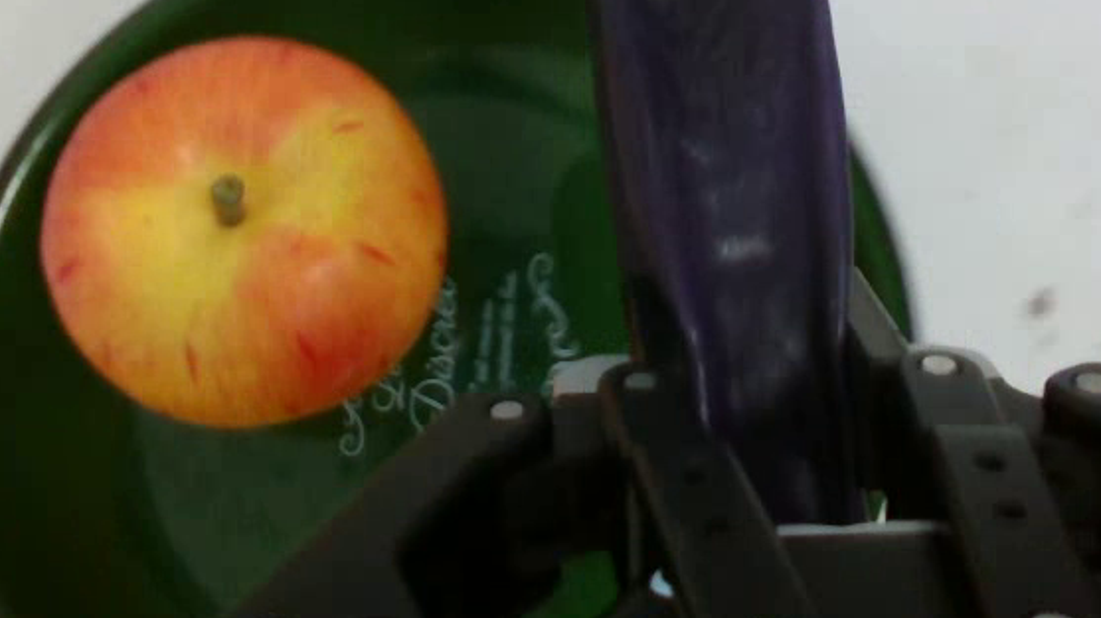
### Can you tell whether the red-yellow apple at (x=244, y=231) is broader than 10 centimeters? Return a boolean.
false

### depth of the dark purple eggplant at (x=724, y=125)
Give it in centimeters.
about 17.4 centimeters

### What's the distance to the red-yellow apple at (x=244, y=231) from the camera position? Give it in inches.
about 9.2 inches

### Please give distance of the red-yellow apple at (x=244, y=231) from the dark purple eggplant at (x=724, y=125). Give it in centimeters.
about 10.6 centimeters

